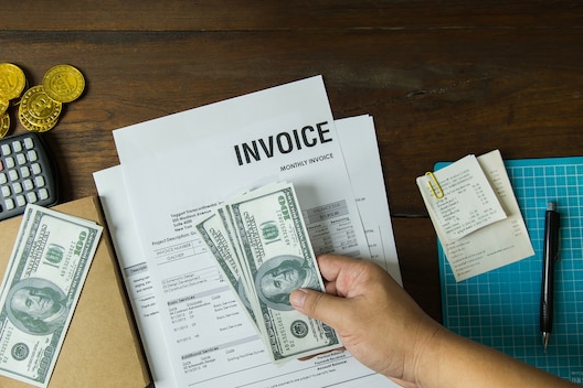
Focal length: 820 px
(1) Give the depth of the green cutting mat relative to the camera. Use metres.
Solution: 0.774 meters
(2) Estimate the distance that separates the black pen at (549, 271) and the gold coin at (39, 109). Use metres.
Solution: 0.505 meters
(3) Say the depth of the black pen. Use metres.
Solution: 0.763 meters
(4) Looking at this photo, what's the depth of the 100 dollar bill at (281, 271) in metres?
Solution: 0.764 meters
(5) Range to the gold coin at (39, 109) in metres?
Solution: 0.782 meters
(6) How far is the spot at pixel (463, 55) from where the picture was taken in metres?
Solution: 0.780 meters
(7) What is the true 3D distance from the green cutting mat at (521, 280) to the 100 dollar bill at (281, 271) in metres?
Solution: 0.229 meters
